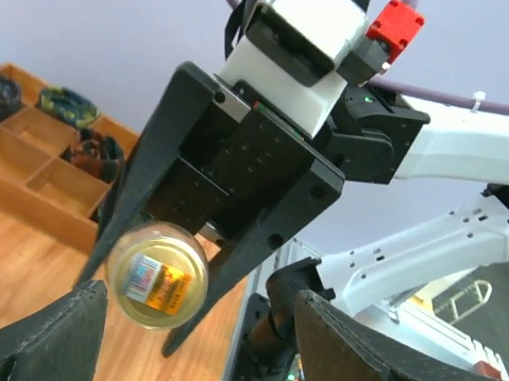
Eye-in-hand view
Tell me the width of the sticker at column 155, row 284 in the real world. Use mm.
23 millimetres wide.
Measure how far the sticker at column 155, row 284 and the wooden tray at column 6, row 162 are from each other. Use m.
Looks like 0.490 metres.
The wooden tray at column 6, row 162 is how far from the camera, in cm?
Estimated at 57.0 centimetres.
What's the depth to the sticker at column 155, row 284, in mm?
It's 168 millimetres away.
